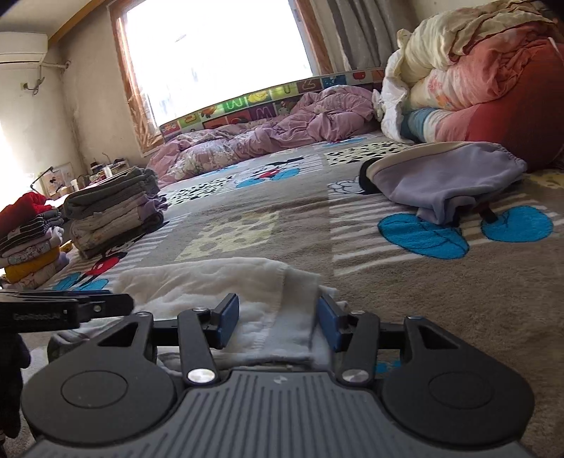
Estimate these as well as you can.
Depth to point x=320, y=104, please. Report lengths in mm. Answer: 1266 mm.
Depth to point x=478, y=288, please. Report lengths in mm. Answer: 122 mm.
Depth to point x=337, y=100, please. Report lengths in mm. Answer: 1173 mm.
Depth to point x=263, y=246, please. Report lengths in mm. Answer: 287 mm.
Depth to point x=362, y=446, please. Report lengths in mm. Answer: 35 mm.
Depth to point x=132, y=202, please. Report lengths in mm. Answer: 536 mm.
